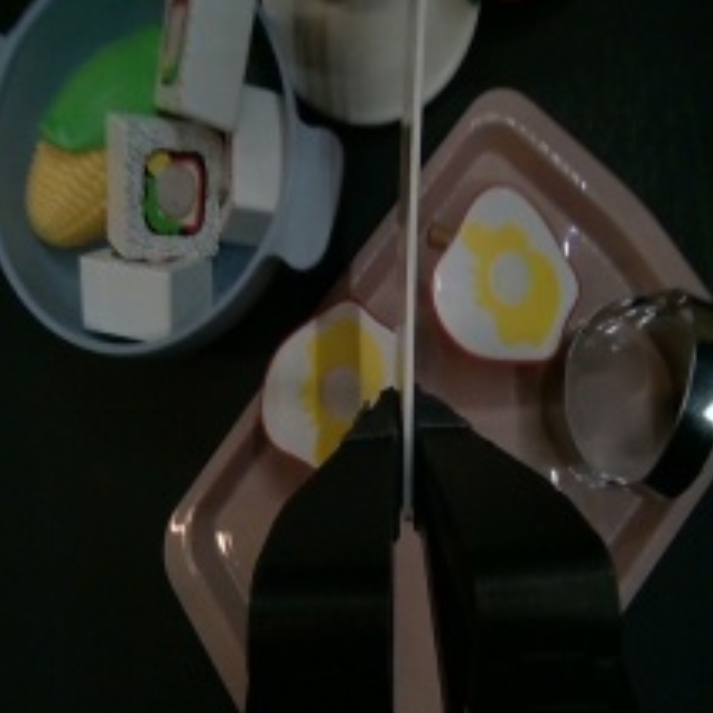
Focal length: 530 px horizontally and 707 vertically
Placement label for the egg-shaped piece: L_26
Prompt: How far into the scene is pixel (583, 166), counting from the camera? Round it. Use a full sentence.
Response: The image puts pixel (583, 166) at a depth of 23 cm.

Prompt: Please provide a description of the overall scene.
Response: The view looks down past a black gripper at a dark surface holding several pieces of toy food and tableware. A pink tray carries two egg-shaped pieces and a shiny, clear and metallic round object. To the upper left, a blue-grey container holds a toy corn cob, a sushi-like piece and white blocks, with part of a pale round object beside it.

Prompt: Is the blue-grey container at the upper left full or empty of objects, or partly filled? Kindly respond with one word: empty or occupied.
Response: Occupied

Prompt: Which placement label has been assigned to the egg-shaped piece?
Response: The assigned placement label is L_26.

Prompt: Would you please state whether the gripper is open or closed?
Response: It appears nearly closed.

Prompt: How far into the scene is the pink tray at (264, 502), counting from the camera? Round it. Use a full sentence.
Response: The distance from the camera to the pink tray at (264, 502) is 24 cm.

